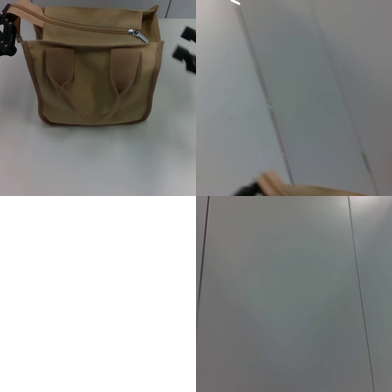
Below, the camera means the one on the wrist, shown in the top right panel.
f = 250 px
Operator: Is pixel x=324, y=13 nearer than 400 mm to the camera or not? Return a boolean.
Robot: False
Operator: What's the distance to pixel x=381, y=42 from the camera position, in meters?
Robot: Looks like 0.672 m.
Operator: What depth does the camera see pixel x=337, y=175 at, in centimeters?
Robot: 79.2 cm, roughly.
